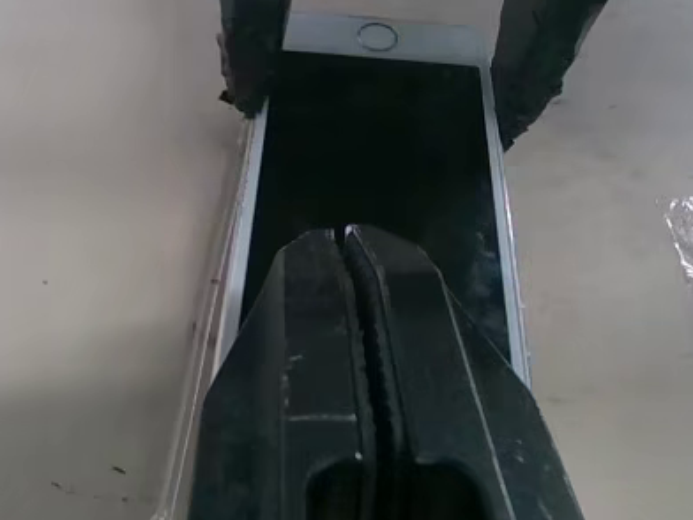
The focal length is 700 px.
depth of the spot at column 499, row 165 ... 15.2 cm.
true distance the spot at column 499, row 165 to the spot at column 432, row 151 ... 1.5 cm.
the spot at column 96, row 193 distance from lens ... 14.8 cm.
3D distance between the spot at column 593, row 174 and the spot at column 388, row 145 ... 5.1 cm.
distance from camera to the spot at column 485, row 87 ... 16.3 cm.
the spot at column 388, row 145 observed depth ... 14.8 cm.
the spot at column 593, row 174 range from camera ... 16.4 cm.
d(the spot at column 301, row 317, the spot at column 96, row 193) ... 9.5 cm.
